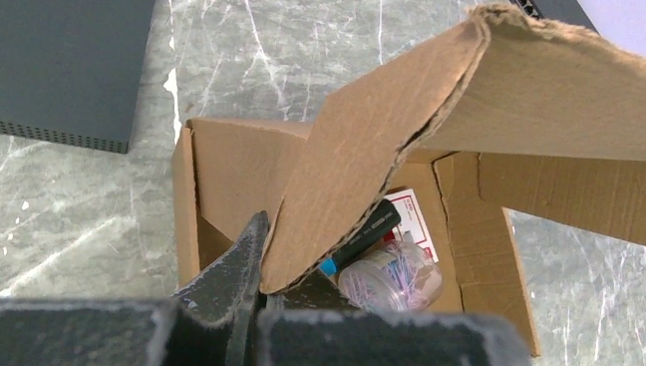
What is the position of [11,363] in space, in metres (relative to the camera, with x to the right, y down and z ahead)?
(-0.023, 0.013, 0.030)

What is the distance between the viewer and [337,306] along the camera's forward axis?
0.077m

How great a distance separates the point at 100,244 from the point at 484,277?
1.016 feet

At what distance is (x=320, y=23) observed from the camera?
423 mm

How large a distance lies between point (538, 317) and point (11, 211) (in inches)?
18.35

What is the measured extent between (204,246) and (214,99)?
121mm

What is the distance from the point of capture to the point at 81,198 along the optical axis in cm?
27.7

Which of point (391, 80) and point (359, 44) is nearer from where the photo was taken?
point (391, 80)

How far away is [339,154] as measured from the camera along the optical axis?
0.093 m

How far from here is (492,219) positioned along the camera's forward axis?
0.380m

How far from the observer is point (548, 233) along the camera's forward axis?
0.488m

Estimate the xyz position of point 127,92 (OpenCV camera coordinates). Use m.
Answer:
(-0.136, -0.063, 0.288)

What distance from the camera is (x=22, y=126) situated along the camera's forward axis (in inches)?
9.99

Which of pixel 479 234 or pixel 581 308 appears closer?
pixel 479 234

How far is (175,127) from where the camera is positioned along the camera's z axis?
32.3cm

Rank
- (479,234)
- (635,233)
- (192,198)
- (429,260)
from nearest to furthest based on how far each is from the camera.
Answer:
(192,198)
(635,233)
(429,260)
(479,234)

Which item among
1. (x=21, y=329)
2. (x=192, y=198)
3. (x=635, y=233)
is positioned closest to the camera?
(x=21, y=329)

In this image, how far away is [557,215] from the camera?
31.7cm

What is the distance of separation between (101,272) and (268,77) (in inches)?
8.20

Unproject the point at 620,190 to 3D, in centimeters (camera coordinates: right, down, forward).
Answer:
(18.4, 0.5, 27.8)

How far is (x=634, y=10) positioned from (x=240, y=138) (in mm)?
713

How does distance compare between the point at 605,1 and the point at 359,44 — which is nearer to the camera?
the point at 359,44

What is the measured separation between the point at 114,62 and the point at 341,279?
0.741 feet
